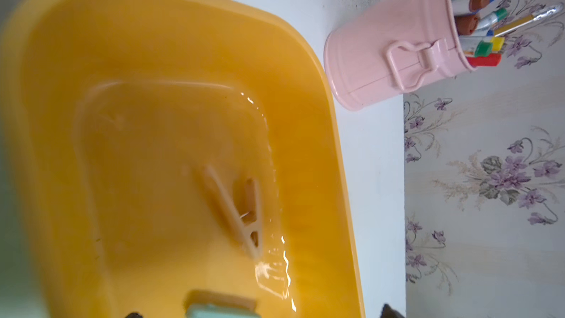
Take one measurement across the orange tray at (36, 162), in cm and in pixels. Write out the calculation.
Actual size ≈ 16.1 cm
Edge pixels: (23, 217), (343, 170)
Apparent size = √((343 − 23)² + (217 − 170)²) = 323 px
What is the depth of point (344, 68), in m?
0.25
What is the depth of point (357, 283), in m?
0.17
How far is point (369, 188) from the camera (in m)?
0.31
